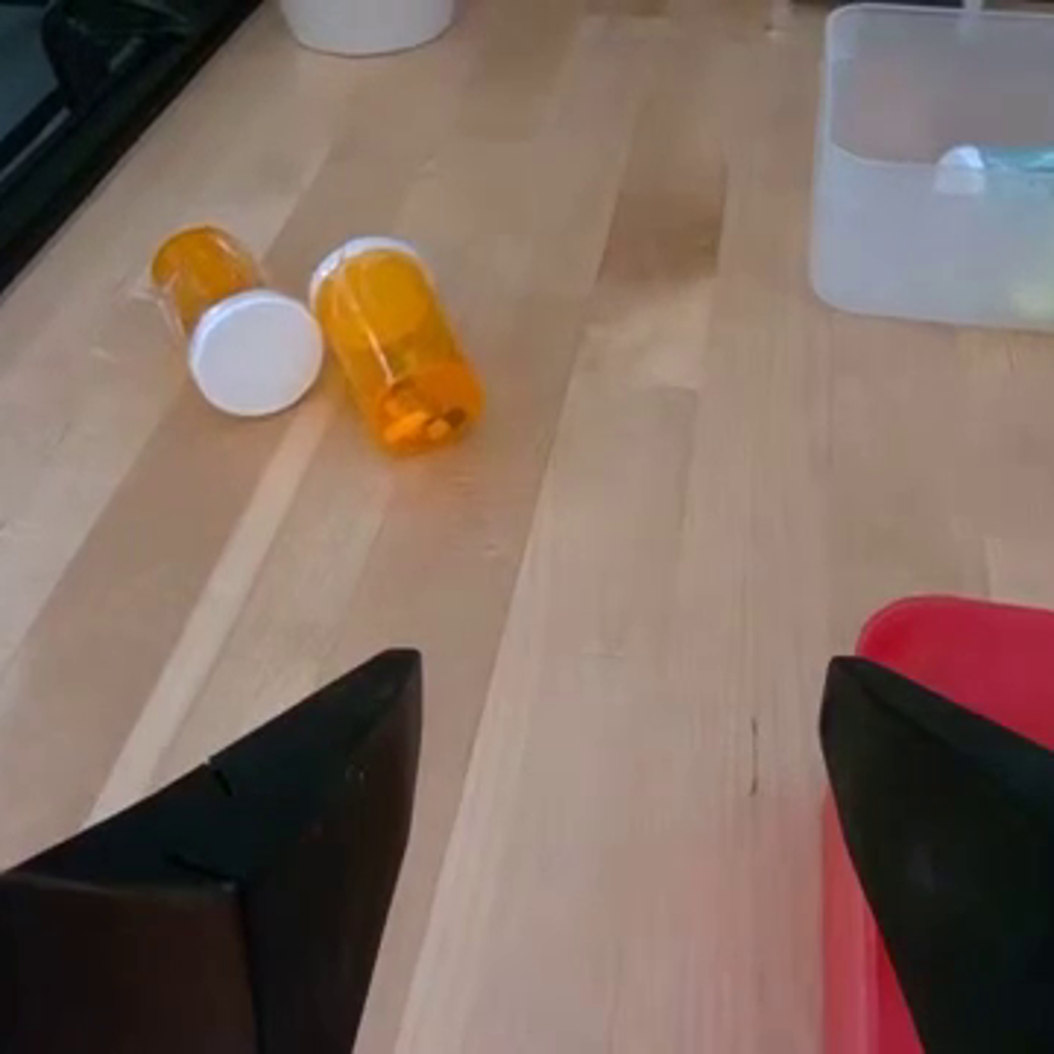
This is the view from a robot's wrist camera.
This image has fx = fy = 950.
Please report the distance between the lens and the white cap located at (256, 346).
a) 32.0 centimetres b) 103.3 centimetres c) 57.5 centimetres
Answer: a
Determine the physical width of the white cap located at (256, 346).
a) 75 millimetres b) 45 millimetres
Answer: b
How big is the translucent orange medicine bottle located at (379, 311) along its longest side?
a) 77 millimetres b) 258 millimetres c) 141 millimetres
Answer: a
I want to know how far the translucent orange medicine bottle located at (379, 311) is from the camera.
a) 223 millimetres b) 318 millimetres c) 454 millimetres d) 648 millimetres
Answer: b
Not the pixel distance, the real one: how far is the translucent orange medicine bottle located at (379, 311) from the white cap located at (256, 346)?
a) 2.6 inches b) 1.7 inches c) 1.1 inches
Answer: b
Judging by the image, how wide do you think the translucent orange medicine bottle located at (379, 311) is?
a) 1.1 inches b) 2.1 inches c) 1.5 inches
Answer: c
